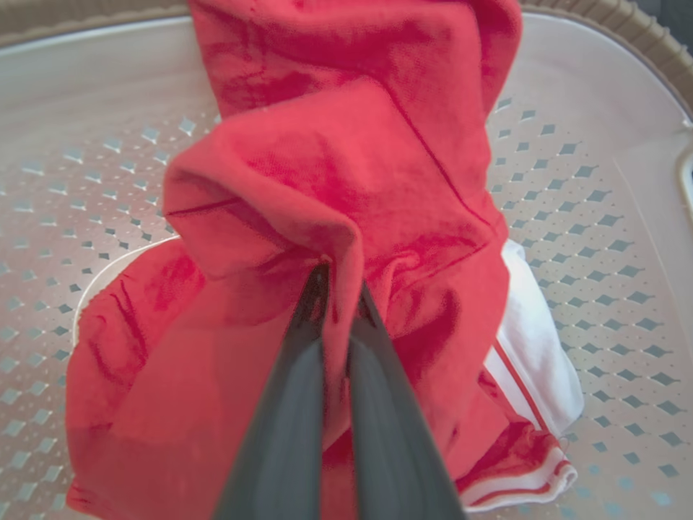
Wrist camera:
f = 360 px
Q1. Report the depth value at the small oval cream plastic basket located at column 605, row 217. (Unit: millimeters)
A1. 158

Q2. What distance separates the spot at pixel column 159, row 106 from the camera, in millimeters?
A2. 109

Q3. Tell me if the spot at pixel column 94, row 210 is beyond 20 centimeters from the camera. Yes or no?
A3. no

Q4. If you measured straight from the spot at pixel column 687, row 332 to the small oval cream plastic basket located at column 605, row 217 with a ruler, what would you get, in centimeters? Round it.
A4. 6

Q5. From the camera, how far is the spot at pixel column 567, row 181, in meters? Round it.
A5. 0.16

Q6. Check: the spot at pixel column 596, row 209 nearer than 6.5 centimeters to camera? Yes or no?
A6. no

